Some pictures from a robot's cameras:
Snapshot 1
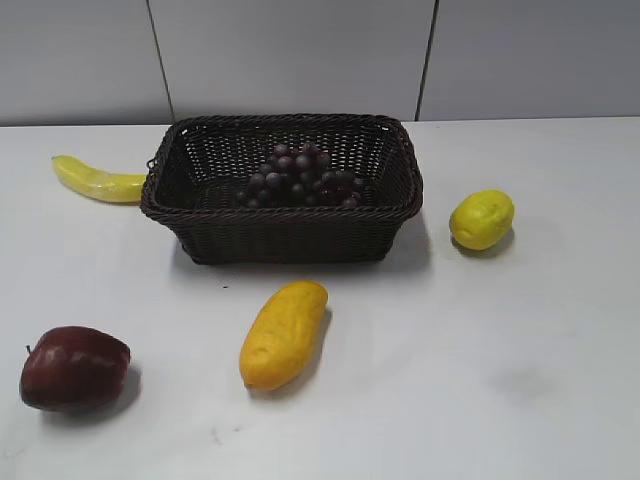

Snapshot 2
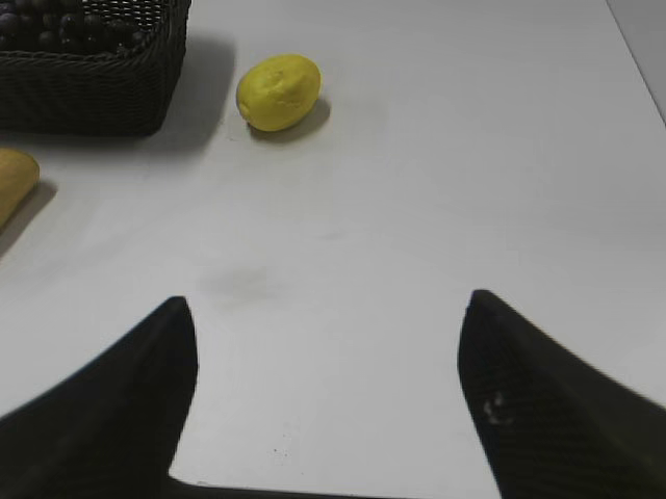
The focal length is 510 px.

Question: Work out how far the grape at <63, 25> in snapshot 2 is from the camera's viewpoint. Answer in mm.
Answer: 479 millimeters

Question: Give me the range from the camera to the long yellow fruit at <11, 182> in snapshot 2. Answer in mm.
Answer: 386 millimeters

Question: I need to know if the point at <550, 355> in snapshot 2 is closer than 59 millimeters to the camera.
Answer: No

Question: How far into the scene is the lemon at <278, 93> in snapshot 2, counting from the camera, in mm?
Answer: 435 millimeters

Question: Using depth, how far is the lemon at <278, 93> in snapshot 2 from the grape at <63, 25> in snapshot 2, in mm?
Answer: 222 millimeters

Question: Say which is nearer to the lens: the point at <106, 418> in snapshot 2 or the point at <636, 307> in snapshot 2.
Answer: The point at <106, 418> in snapshot 2

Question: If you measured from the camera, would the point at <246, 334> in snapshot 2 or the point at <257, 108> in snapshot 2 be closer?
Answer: The point at <246, 334> in snapshot 2

